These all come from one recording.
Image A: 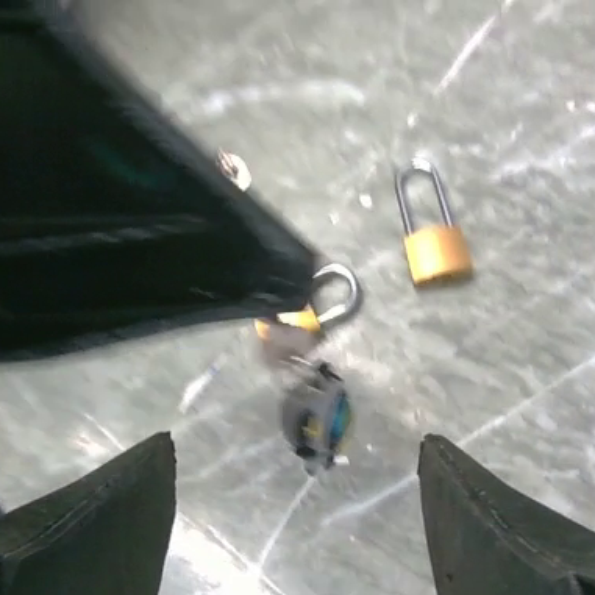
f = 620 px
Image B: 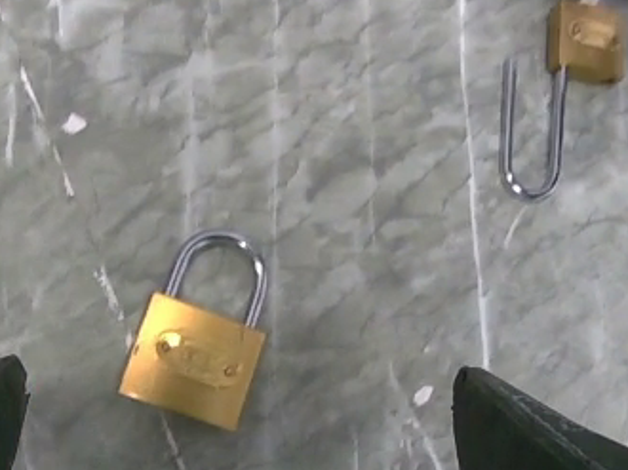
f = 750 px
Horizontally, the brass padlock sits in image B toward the left.
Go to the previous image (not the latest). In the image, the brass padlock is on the right.
